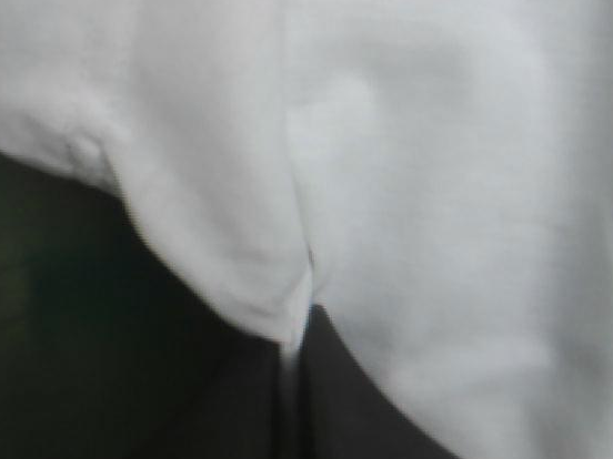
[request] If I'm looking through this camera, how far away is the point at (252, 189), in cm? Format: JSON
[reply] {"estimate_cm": 12}
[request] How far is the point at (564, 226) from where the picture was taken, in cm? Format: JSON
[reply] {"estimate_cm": 14}
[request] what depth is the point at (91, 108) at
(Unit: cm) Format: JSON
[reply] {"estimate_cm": 11}
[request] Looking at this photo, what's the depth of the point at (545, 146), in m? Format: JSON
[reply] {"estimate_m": 0.14}
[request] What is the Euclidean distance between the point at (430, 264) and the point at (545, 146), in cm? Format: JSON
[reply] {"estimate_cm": 4}
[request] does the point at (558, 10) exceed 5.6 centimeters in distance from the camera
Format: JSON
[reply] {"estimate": true}
